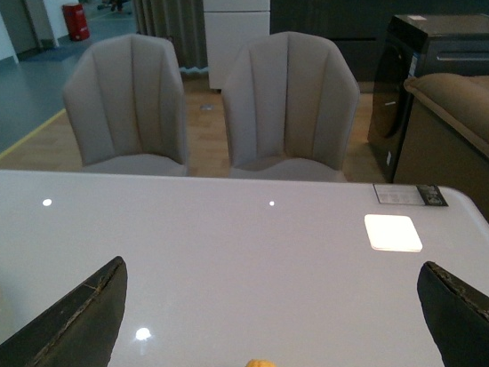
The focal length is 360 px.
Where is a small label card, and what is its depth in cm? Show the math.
Pixel: (389, 193)
Edges: (376, 194), (442, 195)
Span in the image = sqrt((442 - 376)^2 + (195 - 194)^2) = 66 px
Actual span: about 13.8 cm
Depth = focal length * actual span / span in the image = 360 * 13.8 / 66 = 75.3 cm
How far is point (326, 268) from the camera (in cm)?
57.3
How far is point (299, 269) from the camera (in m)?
0.57
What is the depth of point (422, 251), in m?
0.61
